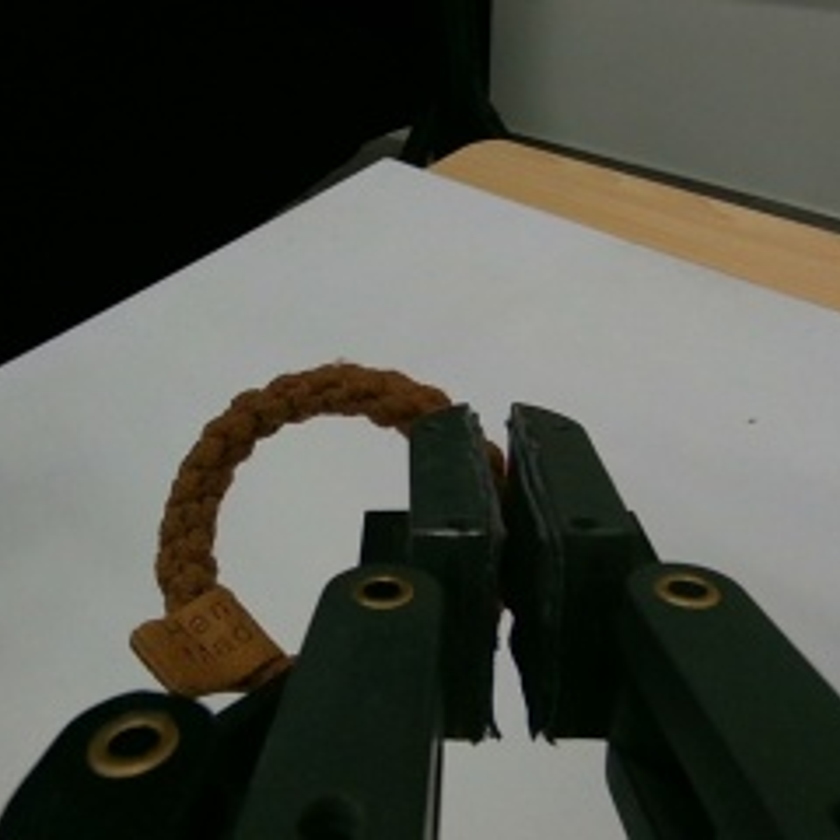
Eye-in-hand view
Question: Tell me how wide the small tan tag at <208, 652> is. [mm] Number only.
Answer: 11

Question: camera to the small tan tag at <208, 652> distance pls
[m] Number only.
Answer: 0.081

